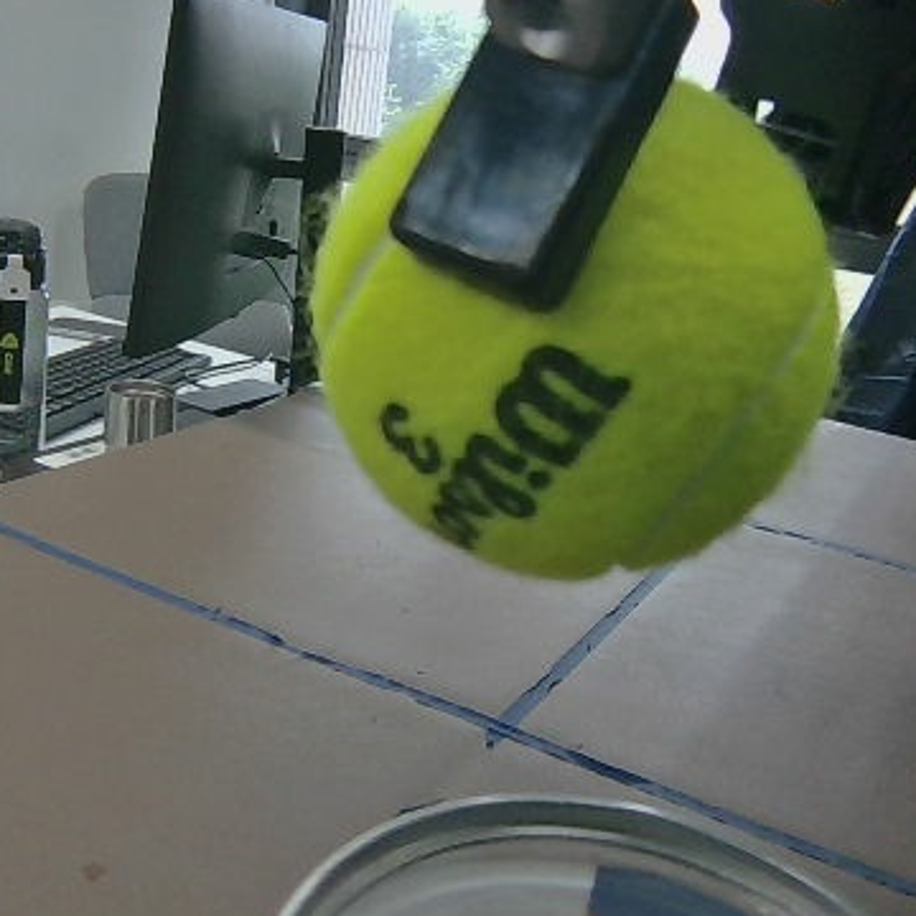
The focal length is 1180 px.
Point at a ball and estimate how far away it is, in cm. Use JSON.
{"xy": [586, 436], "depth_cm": 13.7}
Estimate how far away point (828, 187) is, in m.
0.208
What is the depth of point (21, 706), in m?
0.543
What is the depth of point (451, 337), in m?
0.138
